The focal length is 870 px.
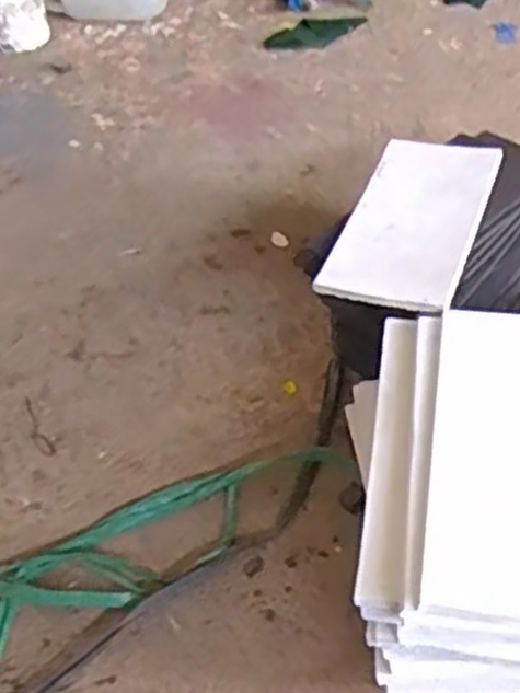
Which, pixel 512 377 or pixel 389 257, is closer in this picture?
pixel 512 377

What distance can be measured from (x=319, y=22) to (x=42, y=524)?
1.006m

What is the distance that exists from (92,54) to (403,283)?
0.874 meters

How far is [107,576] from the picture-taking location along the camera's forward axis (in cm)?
88.1

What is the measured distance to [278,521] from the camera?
0.908 metres

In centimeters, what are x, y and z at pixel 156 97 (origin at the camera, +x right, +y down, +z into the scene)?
(-16.7, -40.0, 138.9)

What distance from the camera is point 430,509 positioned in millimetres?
681

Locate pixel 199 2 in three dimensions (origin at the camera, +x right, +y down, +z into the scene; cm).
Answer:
(-11.2, -64.0, 158.9)

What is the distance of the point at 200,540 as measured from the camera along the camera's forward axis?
0.901 meters

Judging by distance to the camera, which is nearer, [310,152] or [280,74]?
[310,152]

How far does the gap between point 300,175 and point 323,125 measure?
0.130 metres

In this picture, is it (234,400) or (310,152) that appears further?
(310,152)

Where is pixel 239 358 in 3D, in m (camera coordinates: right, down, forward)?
(-0.024, 0.014, 1.061)

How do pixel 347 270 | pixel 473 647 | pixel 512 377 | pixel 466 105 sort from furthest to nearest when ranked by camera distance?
1. pixel 466 105
2. pixel 347 270
3. pixel 512 377
4. pixel 473 647

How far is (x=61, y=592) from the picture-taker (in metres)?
0.875

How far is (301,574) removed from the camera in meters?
0.872

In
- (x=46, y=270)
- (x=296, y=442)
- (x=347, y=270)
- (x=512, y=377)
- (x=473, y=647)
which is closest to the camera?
(x=473, y=647)

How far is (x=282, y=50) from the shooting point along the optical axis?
4.821ft

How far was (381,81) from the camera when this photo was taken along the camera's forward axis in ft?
4.538

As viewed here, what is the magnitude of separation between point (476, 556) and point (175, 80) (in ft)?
3.342

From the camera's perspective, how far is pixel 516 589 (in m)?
0.631

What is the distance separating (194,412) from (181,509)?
131mm

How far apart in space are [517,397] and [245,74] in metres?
0.877
